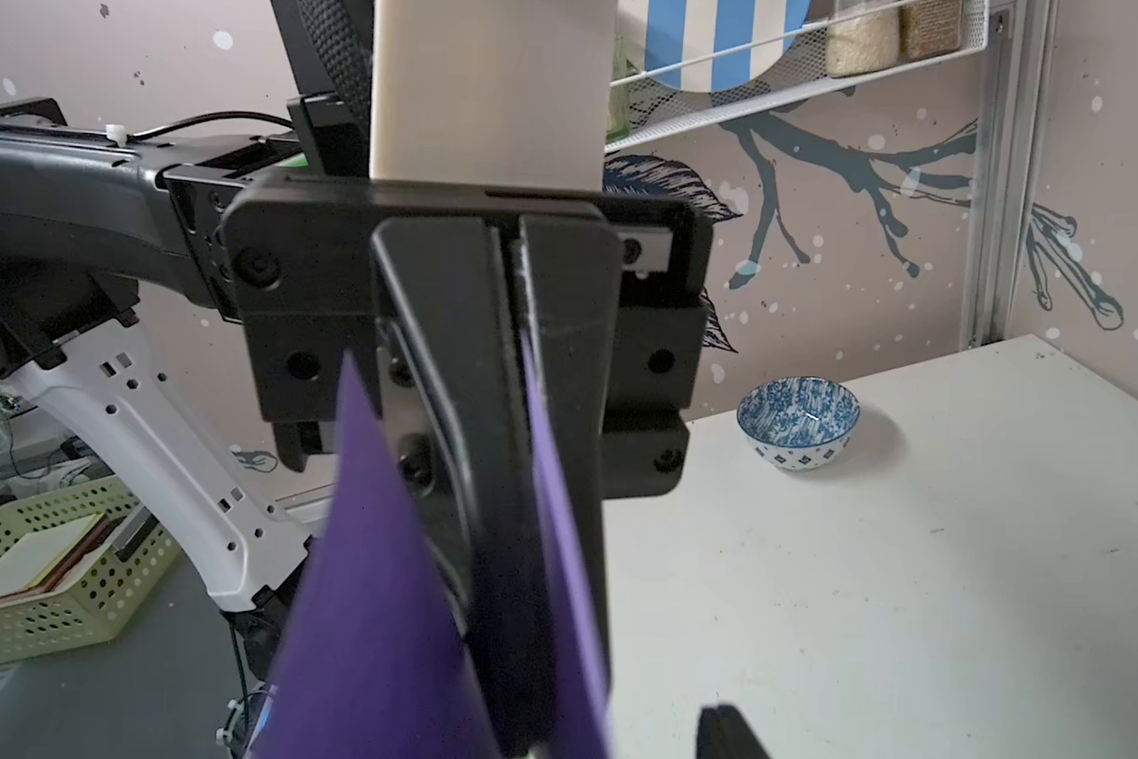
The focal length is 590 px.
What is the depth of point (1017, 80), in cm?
62.1
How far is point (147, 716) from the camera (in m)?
0.550
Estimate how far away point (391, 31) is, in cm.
11.0
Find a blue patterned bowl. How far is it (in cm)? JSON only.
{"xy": [797, 415], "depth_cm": 65.2}
